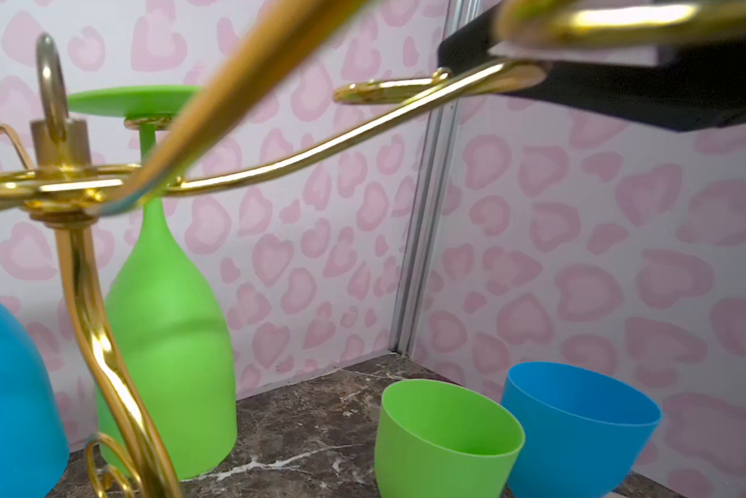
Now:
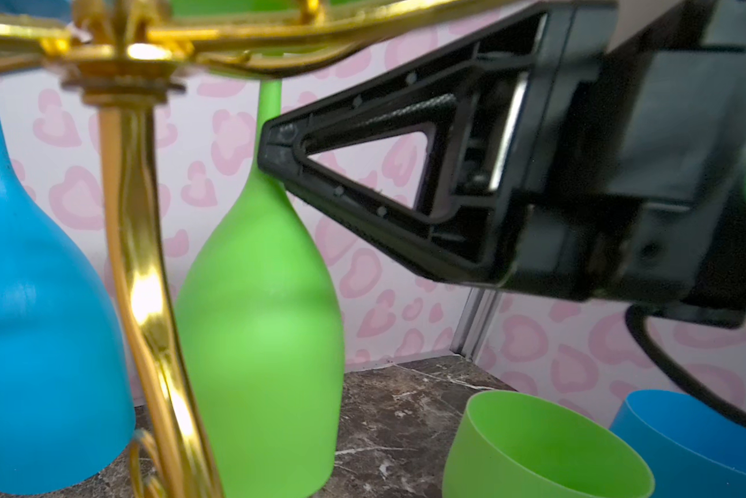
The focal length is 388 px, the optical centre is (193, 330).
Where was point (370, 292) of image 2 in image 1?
[309, 306]
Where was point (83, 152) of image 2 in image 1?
hidden
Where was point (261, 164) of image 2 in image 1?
moved
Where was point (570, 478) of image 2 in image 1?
[473, 446]
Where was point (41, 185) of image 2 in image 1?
out of view
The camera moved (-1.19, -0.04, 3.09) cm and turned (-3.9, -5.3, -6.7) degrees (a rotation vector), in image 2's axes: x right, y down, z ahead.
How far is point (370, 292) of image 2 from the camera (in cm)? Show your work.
Same point in image 1: (309, 306)
Lens distortion: small
Without the rotation = (309, 306) rotated by (3.9, 5.3, 6.7) degrees = (354, 295)
Disparity in x = 354 - 370 = -16 px
Pixels from centre = 354 - 193 = 161 px
Depth = (focal length × move right - pixels from centre × move ahead) / disparity = (388 × (-1.19) - 161 × 3.09) / (-16) = (-461.72 - 497.49) / (-16) = -959.21 / (-16) = 60.0 cm
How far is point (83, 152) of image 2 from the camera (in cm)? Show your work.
Same point in image 1: hidden, so can't triangulate
Estimated depth ≈ 40.3 cm
